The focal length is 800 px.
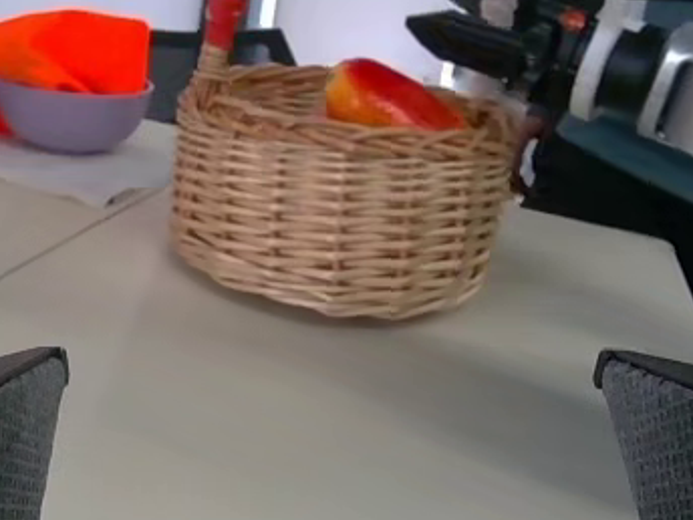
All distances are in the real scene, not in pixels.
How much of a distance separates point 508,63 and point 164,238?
22.4 cm

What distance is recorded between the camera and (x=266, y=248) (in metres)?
0.41

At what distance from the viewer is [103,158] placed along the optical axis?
63.4 centimetres

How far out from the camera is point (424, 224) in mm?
412

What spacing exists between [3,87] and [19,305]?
0.925ft

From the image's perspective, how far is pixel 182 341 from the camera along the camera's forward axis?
0.37 metres

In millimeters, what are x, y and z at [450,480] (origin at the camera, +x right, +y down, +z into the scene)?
(40, 87, 310)

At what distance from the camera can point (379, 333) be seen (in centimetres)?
42.3

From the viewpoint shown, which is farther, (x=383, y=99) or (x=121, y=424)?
(x=383, y=99)

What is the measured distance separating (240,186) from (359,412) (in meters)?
0.13

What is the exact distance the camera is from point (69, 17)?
60.4 centimetres

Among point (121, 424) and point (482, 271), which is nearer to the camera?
point (121, 424)

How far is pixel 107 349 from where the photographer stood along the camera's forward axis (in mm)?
350

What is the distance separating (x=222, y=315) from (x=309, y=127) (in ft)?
0.34

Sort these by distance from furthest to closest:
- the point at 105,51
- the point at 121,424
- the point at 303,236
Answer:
the point at 105,51, the point at 303,236, the point at 121,424

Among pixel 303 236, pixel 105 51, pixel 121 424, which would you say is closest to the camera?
pixel 121 424

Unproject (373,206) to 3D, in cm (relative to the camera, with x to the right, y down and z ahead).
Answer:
(1.2, -2.6, 39.7)

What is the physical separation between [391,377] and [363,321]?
5.9 cm

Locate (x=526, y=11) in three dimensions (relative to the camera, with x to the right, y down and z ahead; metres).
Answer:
(0.098, -0.136, 0.459)

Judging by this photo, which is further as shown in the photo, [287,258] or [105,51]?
[105,51]

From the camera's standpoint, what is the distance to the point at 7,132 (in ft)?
2.08

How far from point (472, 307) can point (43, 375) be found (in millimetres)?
409

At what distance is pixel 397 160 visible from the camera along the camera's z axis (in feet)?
1.28
